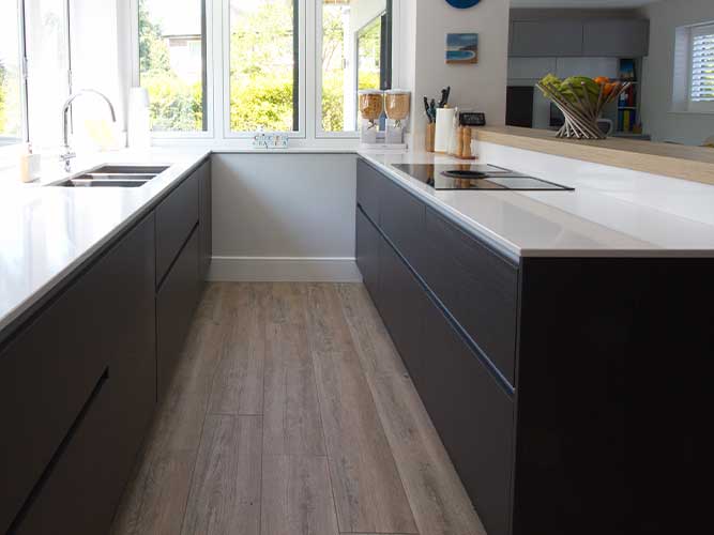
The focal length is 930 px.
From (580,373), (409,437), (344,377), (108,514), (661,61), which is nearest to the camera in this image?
(580,373)

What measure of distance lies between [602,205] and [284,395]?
1.53 metres

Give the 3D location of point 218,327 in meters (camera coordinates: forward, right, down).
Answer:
(4.74, -0.71, 0.31)

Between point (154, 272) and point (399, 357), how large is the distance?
58.1 inches

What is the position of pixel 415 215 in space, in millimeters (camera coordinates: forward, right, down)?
(3346, 212, -187)

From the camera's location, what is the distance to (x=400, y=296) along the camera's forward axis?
150 inches

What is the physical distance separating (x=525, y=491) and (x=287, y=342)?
8.64ft

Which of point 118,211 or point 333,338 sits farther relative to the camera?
point 333,338

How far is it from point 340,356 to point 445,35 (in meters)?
2.10

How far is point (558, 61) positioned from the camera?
33.2 feet

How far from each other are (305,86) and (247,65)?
0.39 m

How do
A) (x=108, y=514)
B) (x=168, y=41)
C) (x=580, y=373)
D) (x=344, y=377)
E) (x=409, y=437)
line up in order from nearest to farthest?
(x=580, y=373) < (x=108, y=514) < (x=409, y=437) < (x=344, y=377) < (x=168, y=41)

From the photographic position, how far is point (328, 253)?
6.02 metres

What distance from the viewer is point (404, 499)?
8.84 feet

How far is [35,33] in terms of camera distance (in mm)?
4548

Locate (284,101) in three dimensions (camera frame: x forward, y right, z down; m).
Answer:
(6.09, -0.48, -1.09)

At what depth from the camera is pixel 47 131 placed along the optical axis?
486 cm

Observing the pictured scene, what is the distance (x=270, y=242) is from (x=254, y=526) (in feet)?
11.8

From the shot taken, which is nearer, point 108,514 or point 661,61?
point 108,514

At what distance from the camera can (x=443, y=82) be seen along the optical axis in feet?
17.6

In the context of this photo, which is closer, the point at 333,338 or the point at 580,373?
the point at 580,373

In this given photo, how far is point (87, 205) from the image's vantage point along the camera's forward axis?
2.80m

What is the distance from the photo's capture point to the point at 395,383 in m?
3.84
